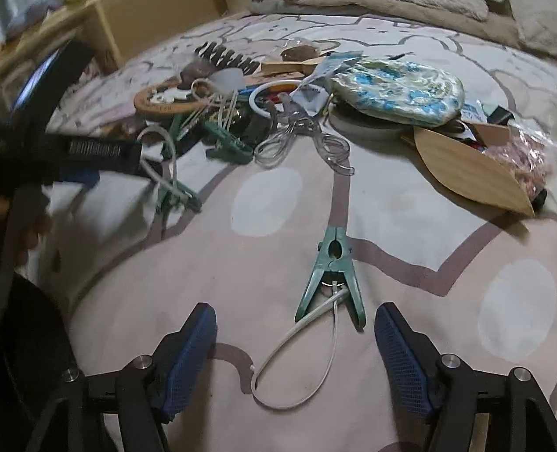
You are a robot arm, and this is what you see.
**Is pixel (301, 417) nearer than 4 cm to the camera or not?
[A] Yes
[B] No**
B

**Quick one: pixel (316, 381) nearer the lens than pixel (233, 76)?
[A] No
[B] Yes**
B

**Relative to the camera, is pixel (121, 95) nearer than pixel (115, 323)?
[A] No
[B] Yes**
A

